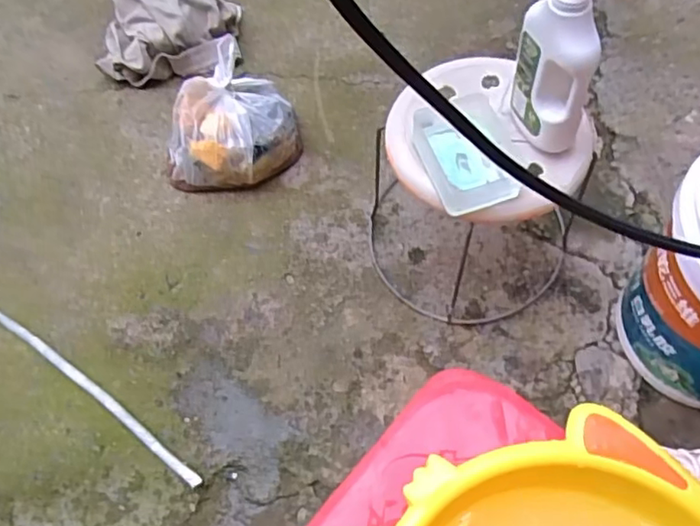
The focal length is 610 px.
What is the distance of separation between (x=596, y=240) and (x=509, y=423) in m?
0.699

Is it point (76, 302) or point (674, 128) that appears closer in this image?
point (76, 302)

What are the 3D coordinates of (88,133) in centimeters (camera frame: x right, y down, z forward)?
(-54.0, -26.7, 125.8)

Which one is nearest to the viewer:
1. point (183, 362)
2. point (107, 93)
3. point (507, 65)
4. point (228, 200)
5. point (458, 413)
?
point (458, 413)

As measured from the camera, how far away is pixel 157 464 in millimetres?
950

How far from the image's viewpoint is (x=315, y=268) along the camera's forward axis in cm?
111.0

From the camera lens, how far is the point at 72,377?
3.321ft

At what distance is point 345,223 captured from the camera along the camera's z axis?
3.773 ft

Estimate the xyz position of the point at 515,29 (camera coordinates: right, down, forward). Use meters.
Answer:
(0.374, -0.528, 1.381)

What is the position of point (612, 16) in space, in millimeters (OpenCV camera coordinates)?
(592, -556, 1376)

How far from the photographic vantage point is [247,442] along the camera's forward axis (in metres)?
0.964

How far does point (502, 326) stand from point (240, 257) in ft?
1.578

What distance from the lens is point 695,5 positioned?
53.41 inches

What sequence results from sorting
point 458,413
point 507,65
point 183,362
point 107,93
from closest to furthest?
point 458,413 → point 507,65 → point 183,362 → point 107,93

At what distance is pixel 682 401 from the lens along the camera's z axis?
94.7 cm

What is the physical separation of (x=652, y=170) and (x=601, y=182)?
97 mm

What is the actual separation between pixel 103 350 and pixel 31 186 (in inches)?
16.30

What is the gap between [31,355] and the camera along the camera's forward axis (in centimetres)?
102.9

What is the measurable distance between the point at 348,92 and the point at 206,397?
700 mm

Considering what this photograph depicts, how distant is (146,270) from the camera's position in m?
1.115

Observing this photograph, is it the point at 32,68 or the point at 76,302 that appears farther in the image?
the point at 32,68

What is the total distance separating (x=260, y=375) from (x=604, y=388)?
55.6 centimetres

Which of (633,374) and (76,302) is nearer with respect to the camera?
(633,374)
